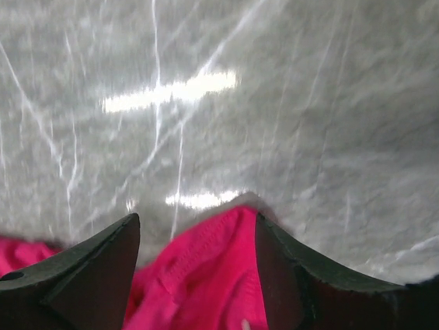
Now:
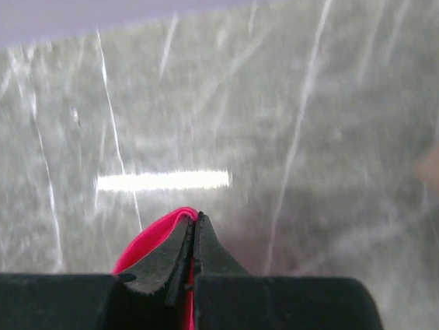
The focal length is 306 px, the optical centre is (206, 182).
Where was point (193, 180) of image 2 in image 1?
out of view
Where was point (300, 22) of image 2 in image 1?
out of view
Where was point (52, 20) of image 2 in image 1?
out of view
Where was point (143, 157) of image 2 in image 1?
out of view
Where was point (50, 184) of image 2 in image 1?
out of view
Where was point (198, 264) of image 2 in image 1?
on the gripper
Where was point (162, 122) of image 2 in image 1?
out of view
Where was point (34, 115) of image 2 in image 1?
out of view
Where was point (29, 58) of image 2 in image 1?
out of view
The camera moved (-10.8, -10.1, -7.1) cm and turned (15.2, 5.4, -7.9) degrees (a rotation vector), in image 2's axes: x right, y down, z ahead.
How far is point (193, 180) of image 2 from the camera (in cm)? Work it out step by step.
In image 1: out of view, so can't triangulate
Estimated depth ≈ 31.2 cm
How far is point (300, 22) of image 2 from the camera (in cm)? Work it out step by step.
In image 1: out of view, so can't triangulate
Estimated depth ≈ 28.1 cm
